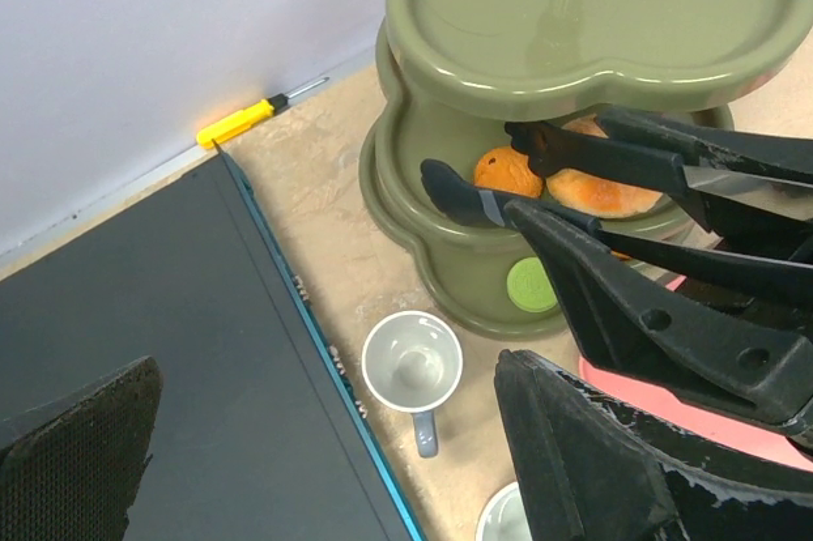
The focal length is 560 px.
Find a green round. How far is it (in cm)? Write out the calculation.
Pixel: (531, 284)
Opposite edges: (517, 262), (539, 313)
Apparent size = √((539 - 517)² + (313 - 262)²) = 56 px
True size ≈ 4.4 cm
Depth = focal length × true size / apparent size = 560 × 4.4 / 56 = 44.0 cm
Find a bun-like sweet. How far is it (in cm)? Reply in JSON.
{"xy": [595, 194], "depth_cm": 26.6}
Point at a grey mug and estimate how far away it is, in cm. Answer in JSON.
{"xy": [412, 366], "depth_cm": 38.8}
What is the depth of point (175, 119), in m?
0.545
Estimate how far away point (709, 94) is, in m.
0.226
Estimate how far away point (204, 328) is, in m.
0.461
